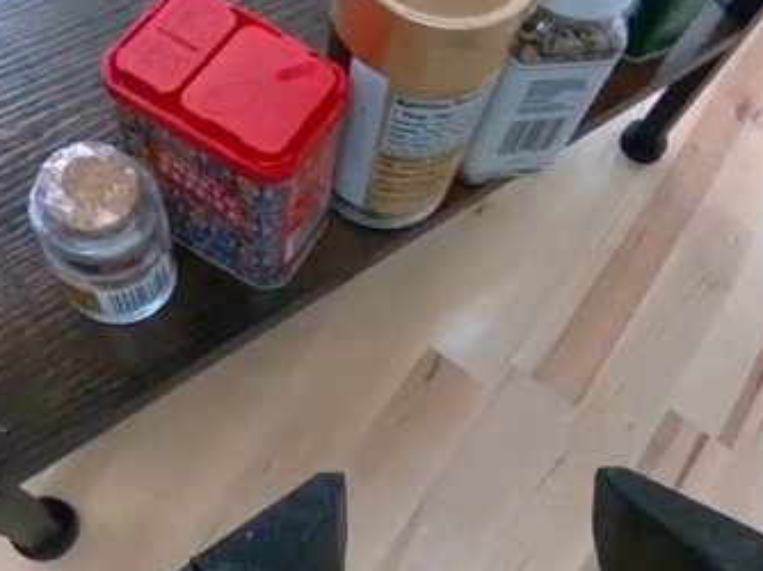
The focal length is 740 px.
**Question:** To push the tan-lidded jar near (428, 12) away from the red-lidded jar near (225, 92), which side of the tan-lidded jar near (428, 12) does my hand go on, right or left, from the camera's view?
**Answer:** Left.

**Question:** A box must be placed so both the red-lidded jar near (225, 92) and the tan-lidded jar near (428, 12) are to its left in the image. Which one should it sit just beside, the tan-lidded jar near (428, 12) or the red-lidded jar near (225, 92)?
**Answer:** The tan-lidded jar.

